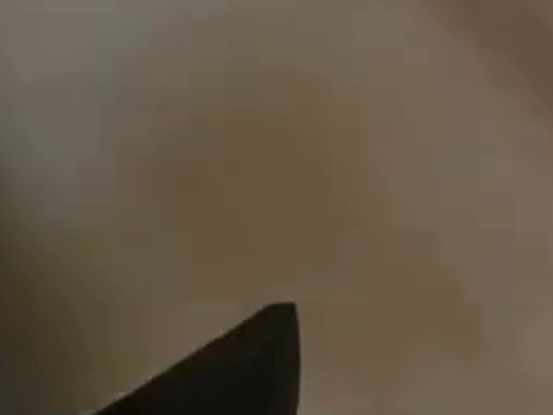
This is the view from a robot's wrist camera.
Query: What distance is the spot at column 549, row 314 from the camera at in centimeters?
Result: It's about 15.0 cm away.
Query: How far away from the viewer does the spot at column 41, row 261 sit in centimeters?
Result: I'd say 15.1 cm.
Query: Depth estimate for the spot at column 334, row 146, please. Use centimeters.
Result: It's about 14.8 cm away.
Query: Along the viewing direction, how far away is the spot at column 443, row 221 in centimeters?
Result: 14.9 cm.
Query: Find the distance between the spot at column 511, row 280 and the camera. Use centimeters.
Result: It's 15.0 cm away.
Query: What's the distance between the spot at column 390, row 114 and the spot at column 155, row 305 in centimeters?
Result: About 6.0 cm.
